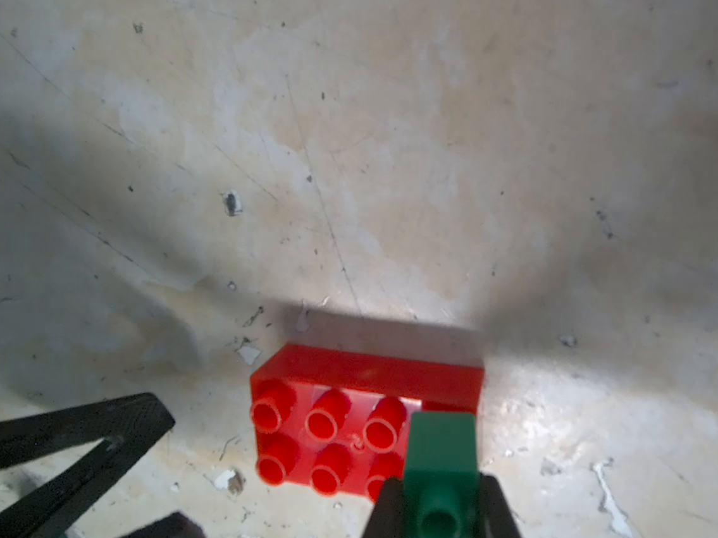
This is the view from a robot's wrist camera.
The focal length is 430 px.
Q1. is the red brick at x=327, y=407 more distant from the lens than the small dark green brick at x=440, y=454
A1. Yes

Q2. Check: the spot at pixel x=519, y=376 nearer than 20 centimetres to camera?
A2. Yes

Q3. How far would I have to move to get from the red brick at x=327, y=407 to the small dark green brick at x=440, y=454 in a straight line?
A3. ~3.7 centimetres

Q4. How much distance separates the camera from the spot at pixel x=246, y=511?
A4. ~16.9 centimetres

